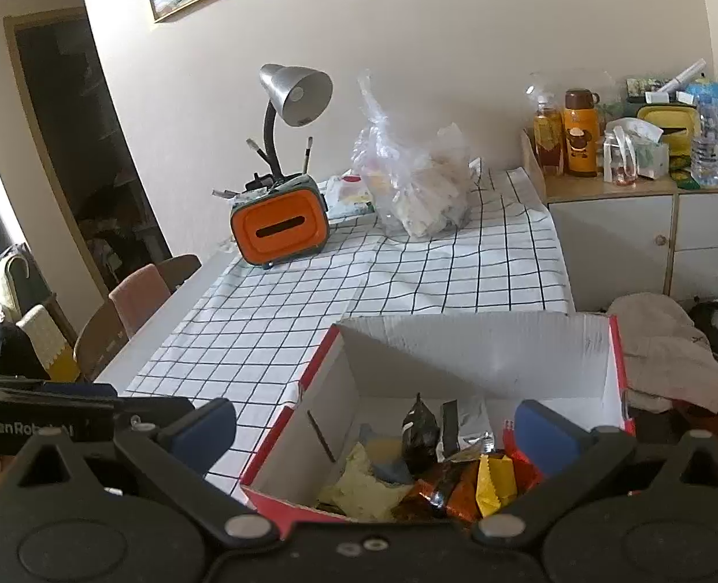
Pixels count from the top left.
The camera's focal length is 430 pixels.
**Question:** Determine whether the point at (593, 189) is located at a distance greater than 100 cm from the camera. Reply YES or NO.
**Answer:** NO.

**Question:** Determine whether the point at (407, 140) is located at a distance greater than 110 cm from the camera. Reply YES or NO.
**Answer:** NO.

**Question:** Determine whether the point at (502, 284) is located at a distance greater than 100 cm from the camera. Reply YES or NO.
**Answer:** NO.

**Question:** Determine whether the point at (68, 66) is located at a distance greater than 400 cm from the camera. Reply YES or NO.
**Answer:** NO.

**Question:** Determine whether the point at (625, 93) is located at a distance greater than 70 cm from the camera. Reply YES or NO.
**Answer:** YES.

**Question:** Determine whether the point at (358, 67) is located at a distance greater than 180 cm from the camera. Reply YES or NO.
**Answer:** NO.

